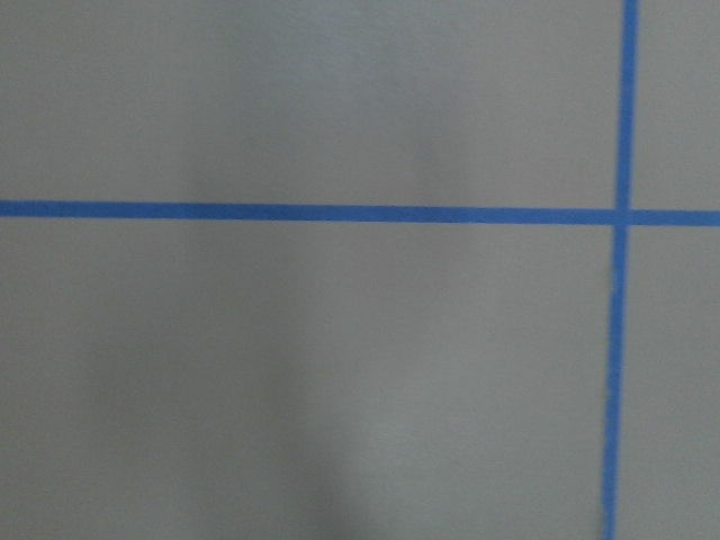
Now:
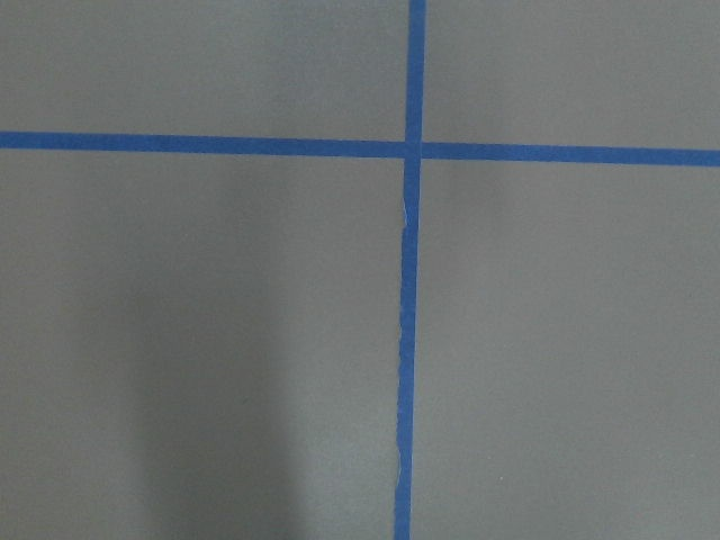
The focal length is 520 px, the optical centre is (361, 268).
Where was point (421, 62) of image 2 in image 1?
[626, 134]
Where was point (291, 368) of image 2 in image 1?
[503, 429]
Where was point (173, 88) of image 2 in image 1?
[394, 160]
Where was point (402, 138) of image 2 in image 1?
[609, 207]
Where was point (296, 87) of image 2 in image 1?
[509, 158]
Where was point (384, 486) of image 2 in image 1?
out of view
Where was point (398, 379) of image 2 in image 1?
[605, 438]
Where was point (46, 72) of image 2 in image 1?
[273, 146]
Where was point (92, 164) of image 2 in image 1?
[316, 234]
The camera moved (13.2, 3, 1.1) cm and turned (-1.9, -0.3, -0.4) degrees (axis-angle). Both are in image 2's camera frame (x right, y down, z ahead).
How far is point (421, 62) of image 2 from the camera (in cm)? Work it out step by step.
Match in image 1: (626, 134)
Lens distortion: small
With the camera's turn undone = (626, 134) rotated by (1.9, 0.3, 0.4) degrees = (633, 117)
Disparity in x = 633 − 421 = 212 px
Pixels from centre = 633 − 361 = 272 px
Depth = (focal length × move right − pixels from centre × move ahead) ÷ disparity = (520 × 13.2 − 272 × 1.1) ÷ 212 = (6864 − 299.2) ÷ 212 = 6564.8 ÷ 212 = 31.0 cm
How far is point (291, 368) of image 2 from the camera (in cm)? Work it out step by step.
Match in image 1: (503, 429)
Lens distortion: small
With the camera's turn undone = (503, 429) rotated by (1.9, 0.3, 0.4) degrees = (503, 411)
Disparity in x = 503 − 291 = 212 px
Pixels from centre = 503 − 361 = 142 px
Depth = (focal length × move right − pixels from centre × move ahead) ÷ disparity = (520 × 13.2 − 142 × 1.1) ÷ 212 = (6864 − 156.2) ÷ 212 = 6707.8 ÷ 212 = 31.6 cm
